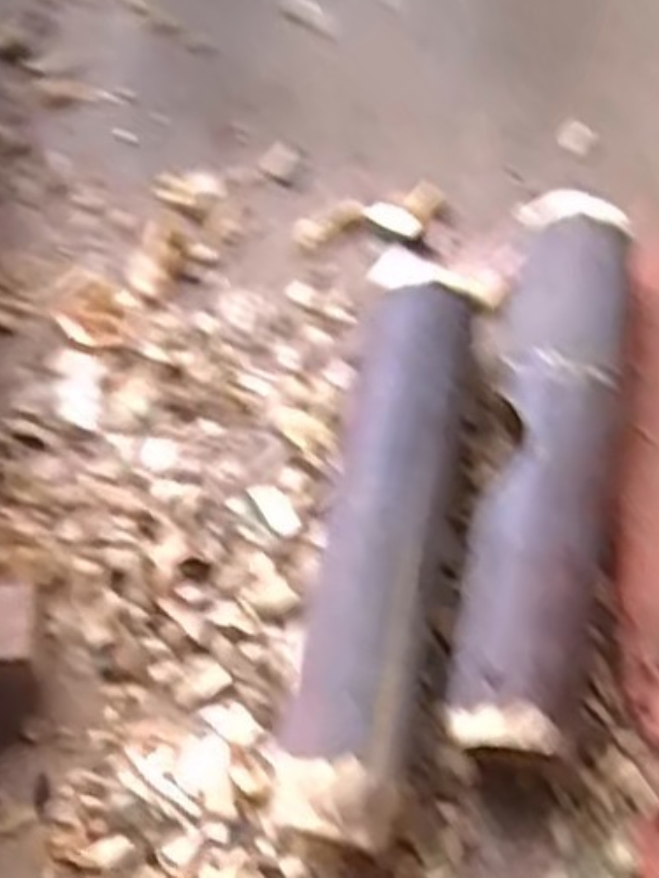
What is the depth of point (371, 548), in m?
0.550
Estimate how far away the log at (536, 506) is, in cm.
58.9
